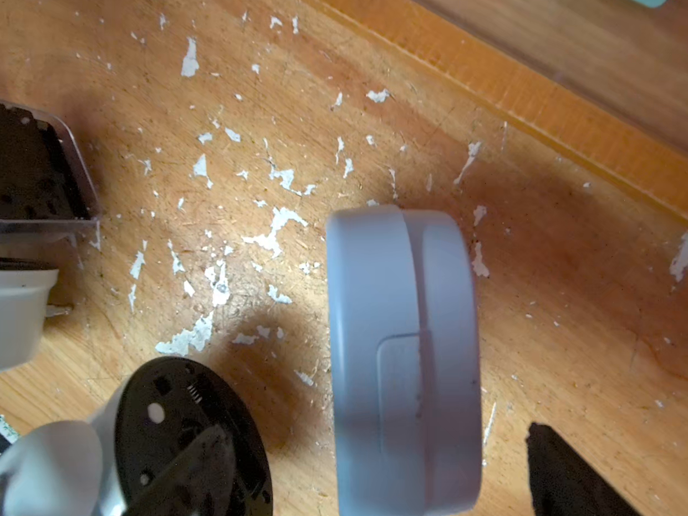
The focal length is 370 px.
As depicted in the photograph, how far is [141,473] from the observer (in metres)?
0.131

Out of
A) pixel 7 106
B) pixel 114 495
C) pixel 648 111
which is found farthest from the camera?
pixel 7 106

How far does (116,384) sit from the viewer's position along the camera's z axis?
22.8cm

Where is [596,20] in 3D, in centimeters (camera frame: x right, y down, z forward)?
(11.4, -10.0, 15.3)

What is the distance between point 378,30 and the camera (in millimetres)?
153

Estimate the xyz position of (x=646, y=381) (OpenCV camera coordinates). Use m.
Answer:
(0.141, 0.053, 0.164)

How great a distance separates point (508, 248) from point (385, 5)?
0.380ft

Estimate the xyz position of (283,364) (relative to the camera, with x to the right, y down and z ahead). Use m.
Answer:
(-0.031, 0.052, 0.204)

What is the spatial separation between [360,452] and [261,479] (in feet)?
0.367

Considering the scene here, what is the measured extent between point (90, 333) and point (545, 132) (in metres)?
0.257

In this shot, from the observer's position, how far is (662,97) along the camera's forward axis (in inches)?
5.91

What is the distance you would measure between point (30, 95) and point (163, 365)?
17.3 centimetres

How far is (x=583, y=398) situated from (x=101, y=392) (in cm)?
25.9

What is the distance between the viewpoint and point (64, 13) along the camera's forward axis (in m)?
0.215

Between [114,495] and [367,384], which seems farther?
[114,495]

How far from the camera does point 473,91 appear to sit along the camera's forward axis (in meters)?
0.147

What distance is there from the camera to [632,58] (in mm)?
151

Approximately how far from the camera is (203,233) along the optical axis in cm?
20.8

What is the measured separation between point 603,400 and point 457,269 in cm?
13.4

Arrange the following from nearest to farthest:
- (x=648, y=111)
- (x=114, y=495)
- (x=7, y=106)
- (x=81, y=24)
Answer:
(x=114, y=495) < (x=648, y=111) < (x=7, y=106) < (x=81, y=24)

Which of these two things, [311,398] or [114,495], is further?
[311,398]

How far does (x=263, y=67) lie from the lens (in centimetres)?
19.2

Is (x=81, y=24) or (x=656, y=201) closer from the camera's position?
(x=656, y=201)
